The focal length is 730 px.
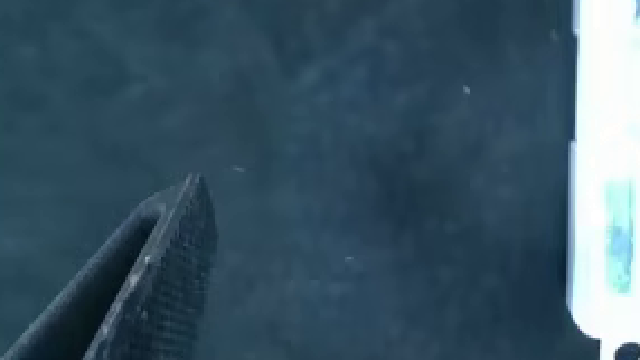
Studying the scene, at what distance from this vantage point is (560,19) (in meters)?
0.165

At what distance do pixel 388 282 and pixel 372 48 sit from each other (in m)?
0.059

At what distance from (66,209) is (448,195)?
0.313ft

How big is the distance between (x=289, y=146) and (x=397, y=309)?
0.050 metres

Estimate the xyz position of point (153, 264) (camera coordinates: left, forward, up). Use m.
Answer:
(0.022, 0.100, -0.011)

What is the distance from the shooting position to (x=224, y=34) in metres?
0.176

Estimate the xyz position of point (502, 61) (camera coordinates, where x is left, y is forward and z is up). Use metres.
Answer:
(-0.043, 0.169, 0.028)

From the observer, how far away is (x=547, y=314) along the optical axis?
0.181 m

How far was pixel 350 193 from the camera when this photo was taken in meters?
0.180

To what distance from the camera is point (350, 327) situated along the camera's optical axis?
0.614 feet

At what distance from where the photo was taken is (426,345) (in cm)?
18.6

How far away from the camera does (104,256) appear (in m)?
0.101

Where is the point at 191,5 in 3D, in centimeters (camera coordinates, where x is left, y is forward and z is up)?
(2.9, 17.5, 4.0)

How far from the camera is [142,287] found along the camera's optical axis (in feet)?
0.314

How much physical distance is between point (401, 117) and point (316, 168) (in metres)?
0.024

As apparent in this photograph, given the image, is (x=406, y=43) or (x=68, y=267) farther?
(x=68, y=267)

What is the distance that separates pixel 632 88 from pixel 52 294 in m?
0.152

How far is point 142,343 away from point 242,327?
0.098 metres

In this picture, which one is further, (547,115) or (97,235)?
(97,235)

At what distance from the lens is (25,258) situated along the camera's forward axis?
0.638 ft
